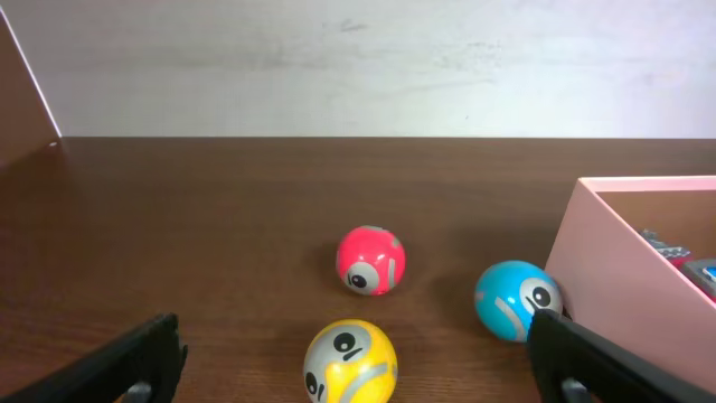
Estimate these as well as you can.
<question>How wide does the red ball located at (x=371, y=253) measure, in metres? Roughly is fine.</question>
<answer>approximately 0.06 metres</answer>
